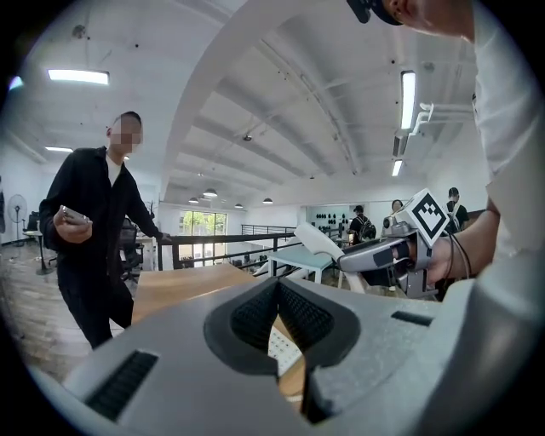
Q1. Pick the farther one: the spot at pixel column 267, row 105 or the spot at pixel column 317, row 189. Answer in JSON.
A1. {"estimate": "spot at pixel column 317, row 189"}

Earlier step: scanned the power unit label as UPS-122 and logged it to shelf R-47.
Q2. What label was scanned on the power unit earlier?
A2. UPS-122

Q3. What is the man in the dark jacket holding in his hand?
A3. a phone-like device

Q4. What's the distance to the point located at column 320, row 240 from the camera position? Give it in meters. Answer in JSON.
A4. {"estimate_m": 0.20}

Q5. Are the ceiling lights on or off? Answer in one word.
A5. on

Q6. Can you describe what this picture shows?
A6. A wide-angle view over a gripper's dark jaws shows a bright white room with a man in a dark jacket standing by a wooden table, another person at the right beside a device with a black-and-white square marker, and more people in the background.

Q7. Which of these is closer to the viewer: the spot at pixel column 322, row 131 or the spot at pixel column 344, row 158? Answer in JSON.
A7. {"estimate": "spot at pixel column 322, row 131"}

